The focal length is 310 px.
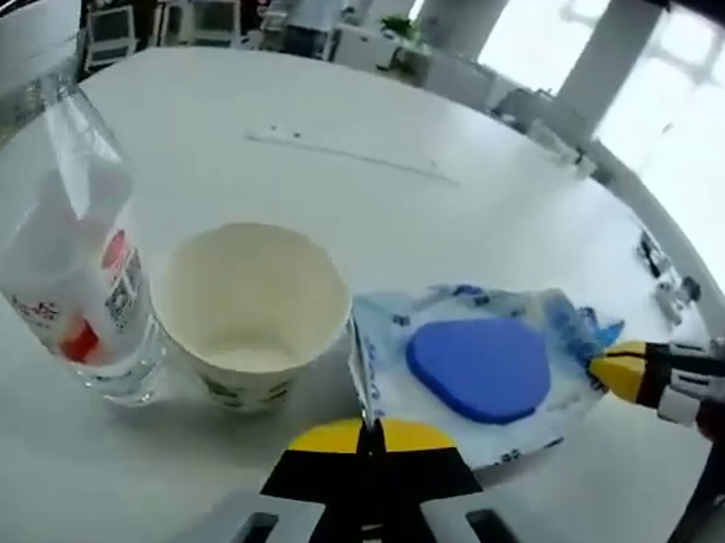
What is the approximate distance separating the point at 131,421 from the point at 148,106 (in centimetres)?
43.5

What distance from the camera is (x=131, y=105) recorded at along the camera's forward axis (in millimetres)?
327

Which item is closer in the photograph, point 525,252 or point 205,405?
point 205,405

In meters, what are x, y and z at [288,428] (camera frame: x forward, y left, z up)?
(0.150, 0.040, -0.085)

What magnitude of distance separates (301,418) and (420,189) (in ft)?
0.978

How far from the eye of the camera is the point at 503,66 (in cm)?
293.7

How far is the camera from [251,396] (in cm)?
11.6

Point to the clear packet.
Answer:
[485,373]

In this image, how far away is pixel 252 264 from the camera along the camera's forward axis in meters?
0.132

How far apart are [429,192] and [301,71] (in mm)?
489

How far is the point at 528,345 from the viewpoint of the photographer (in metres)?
0.192

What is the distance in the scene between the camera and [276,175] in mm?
296

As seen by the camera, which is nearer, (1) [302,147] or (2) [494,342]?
(2) [494,342]

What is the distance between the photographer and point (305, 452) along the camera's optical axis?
3.31 inches

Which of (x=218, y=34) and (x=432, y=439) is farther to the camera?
(x=218, y=34)

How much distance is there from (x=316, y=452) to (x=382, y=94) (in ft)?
2.370

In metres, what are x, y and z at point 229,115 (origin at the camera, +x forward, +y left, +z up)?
(0.363, 0.181, 0.216)

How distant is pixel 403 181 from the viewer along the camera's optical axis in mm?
367
